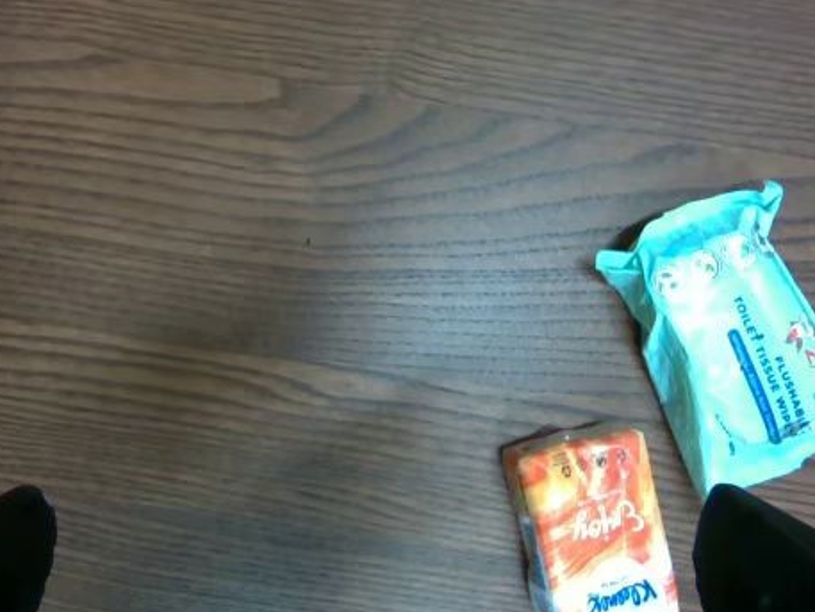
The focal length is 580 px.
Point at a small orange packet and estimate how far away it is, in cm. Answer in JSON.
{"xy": [578, 471], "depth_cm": 22.8}
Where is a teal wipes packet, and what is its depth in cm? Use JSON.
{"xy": [764, 404], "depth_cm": 22.7}
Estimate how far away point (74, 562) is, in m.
0.250
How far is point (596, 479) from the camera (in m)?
0.228
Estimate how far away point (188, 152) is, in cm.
25.5
